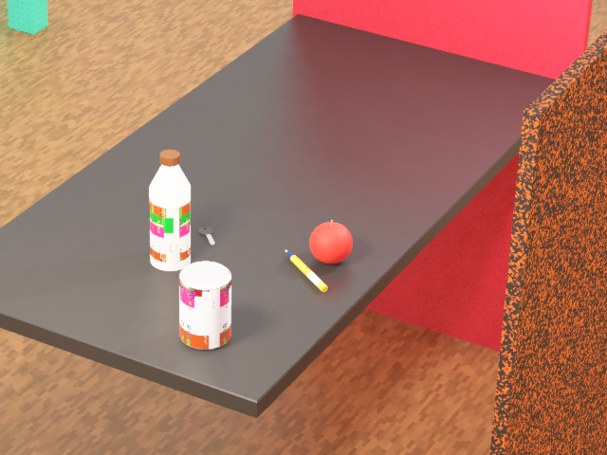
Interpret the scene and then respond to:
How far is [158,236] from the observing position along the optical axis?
2939 mm

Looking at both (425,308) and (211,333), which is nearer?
(211,333)

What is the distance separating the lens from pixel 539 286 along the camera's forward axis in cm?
242.5

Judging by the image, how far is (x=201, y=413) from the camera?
371.5cm

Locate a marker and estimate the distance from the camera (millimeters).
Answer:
(307, 272), 2955 millimeters

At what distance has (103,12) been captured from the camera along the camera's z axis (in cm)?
530.1

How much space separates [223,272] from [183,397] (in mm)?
1042

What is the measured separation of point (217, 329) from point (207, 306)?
4.4cm

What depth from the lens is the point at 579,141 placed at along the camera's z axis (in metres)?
2.412

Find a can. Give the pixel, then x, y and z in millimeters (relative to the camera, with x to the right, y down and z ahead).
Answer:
[205,305], at (-139, 111, 2739)

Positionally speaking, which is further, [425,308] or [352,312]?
[425,308]

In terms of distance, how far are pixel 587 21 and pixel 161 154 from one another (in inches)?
38.84

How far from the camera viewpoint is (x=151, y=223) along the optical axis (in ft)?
9.656

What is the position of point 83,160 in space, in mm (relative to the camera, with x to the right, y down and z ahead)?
(-519, -158, 4572)

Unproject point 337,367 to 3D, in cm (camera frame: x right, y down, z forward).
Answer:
(6.7, 27.9, 386.4)

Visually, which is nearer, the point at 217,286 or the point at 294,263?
the point at 217,286

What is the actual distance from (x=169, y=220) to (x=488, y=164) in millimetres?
645

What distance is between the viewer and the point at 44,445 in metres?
3.612

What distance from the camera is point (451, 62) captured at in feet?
11.928
